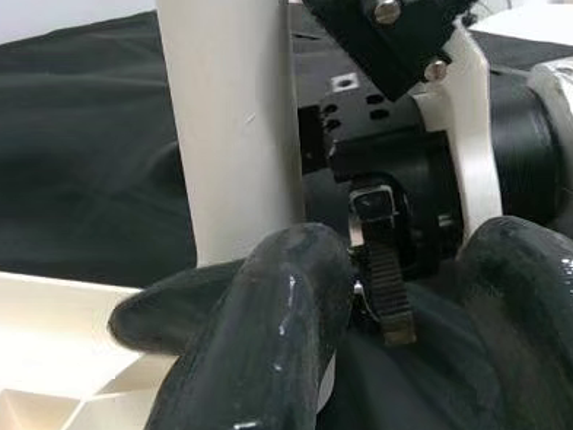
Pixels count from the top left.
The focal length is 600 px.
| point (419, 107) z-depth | 16.8 cm |
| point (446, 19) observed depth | 13.2 cm |
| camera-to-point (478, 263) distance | 8.9 cm |
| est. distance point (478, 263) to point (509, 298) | 1.3 cm |
